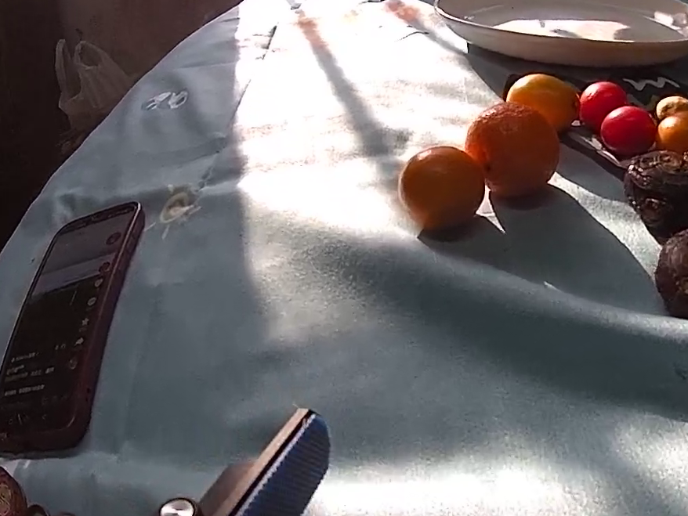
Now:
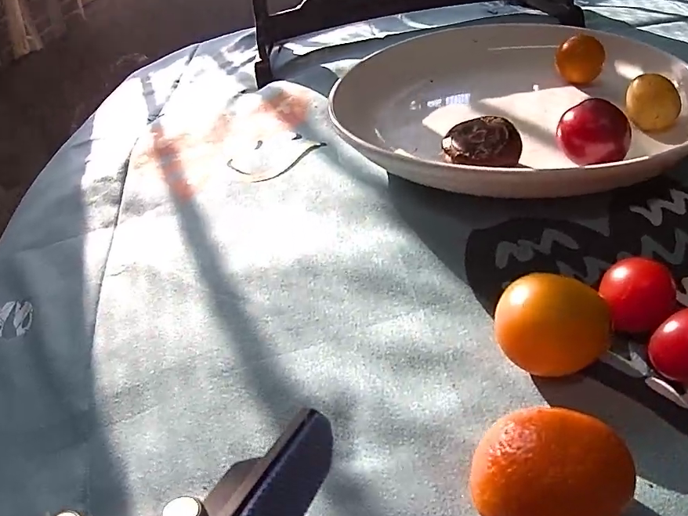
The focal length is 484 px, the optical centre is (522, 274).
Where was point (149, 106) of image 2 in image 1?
[289, 2]
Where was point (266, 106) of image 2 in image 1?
[387, 9]
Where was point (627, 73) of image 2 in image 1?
[661, 20]
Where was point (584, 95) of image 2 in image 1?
[620, 27]
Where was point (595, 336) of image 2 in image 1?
[564, 106]
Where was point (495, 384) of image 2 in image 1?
hidden
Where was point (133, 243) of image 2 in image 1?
[277, 67]
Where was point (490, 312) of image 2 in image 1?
hidden
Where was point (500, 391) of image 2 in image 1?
hidden
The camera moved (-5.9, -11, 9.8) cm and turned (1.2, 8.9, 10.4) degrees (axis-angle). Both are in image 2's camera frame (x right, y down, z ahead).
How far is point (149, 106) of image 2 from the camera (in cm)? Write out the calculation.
Match in image 1: (289, 2)
Lens distortion: too large to triangulate
Depth by eye ≈ 36.9 cm
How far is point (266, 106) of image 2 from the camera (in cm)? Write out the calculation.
Match in image 1: (387, 9)
Lens distortion: too large to triangulate
Depth by eye ≈ 34.4 cm
